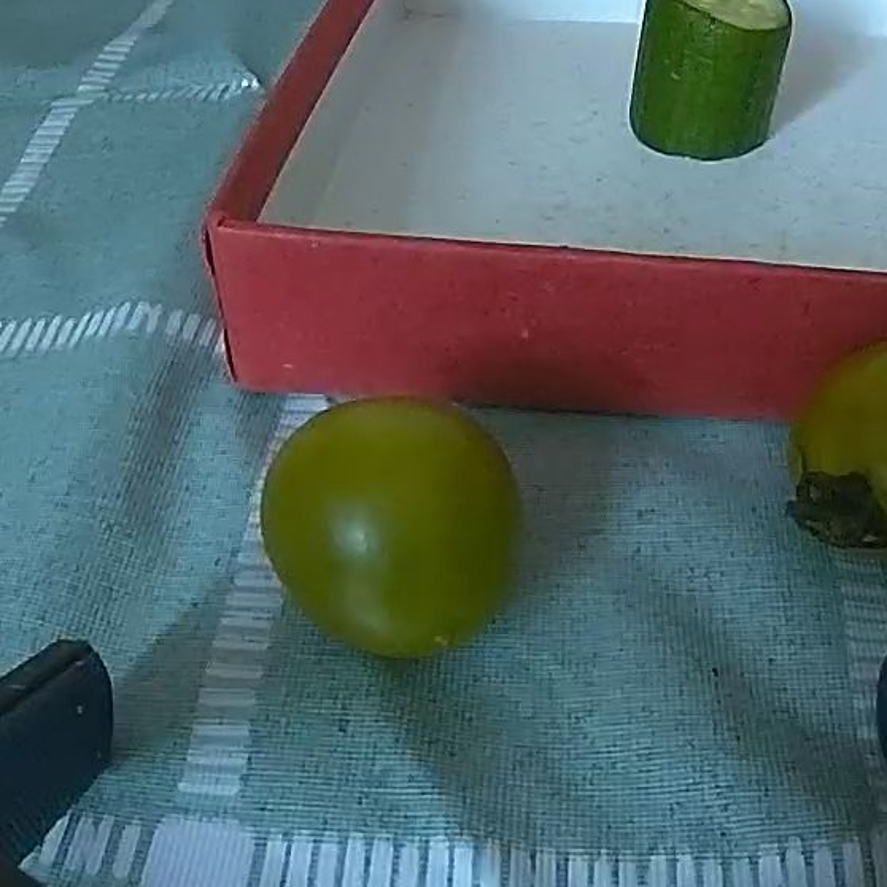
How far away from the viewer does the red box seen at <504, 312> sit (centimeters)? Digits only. 18.8
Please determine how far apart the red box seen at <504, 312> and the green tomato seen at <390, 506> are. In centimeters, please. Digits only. 4.9
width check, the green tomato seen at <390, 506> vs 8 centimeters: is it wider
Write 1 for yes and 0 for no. 0
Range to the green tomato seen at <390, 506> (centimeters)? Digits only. 14.9
